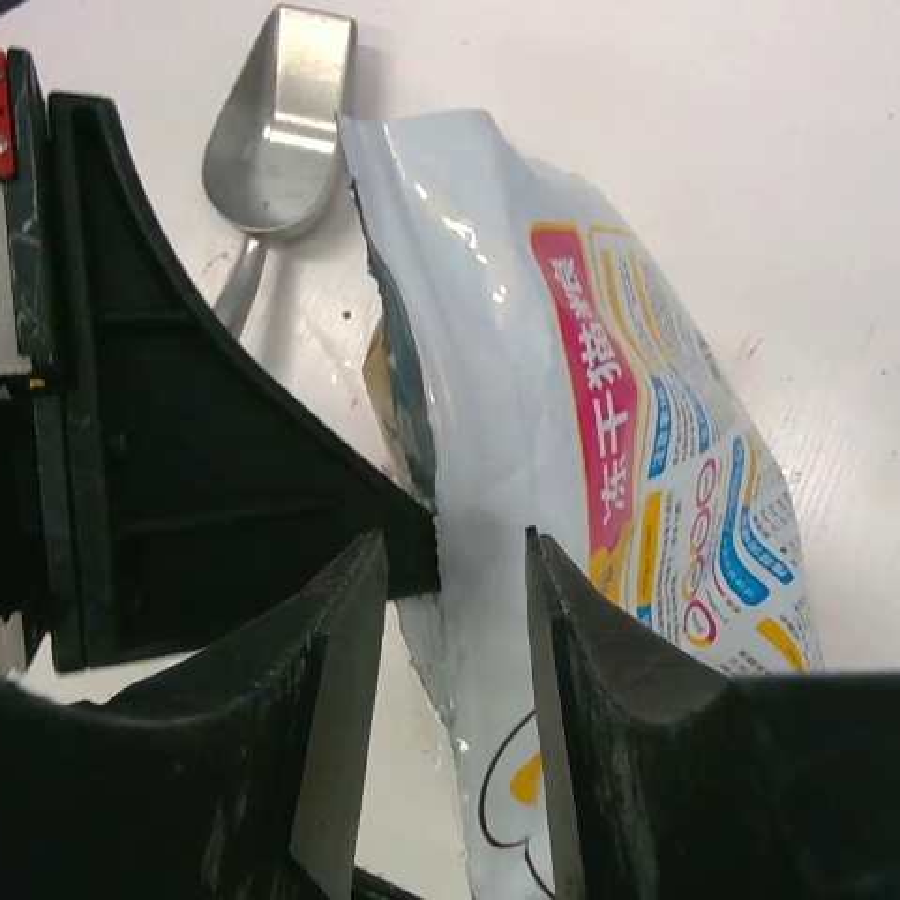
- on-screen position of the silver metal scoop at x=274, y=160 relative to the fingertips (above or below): above
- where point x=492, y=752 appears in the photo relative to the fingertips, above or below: below
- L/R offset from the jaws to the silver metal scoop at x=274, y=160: 12.6 centimeters left
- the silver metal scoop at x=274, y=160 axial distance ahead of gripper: 36.6 centimeters
